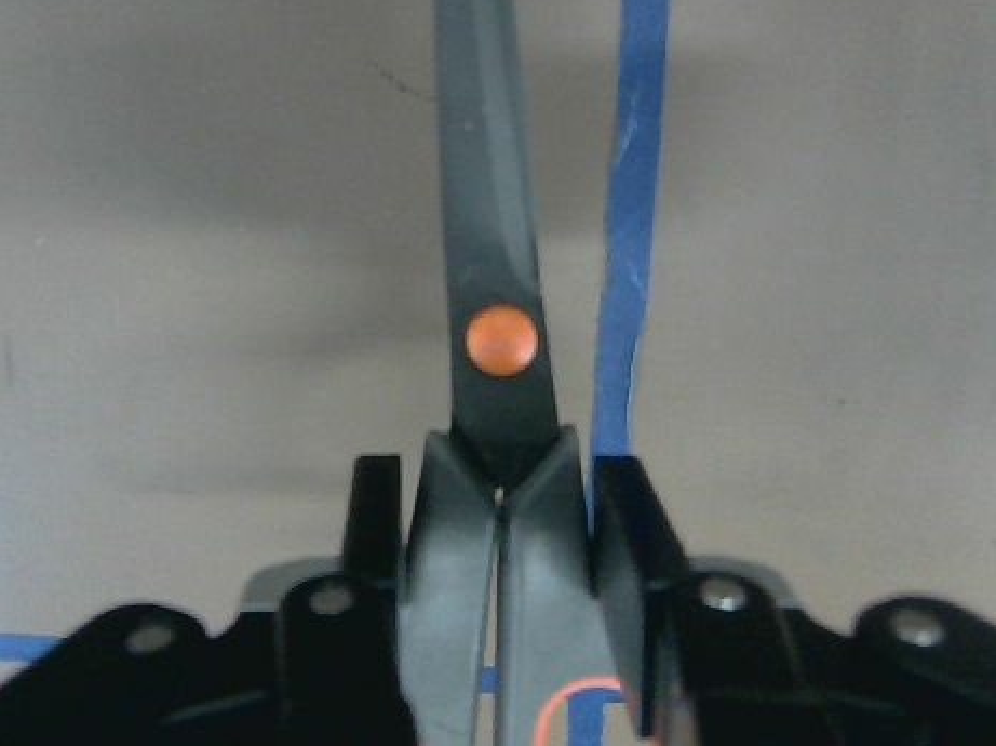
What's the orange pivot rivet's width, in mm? Probably around 10 mm.
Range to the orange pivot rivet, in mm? About 144 mm.
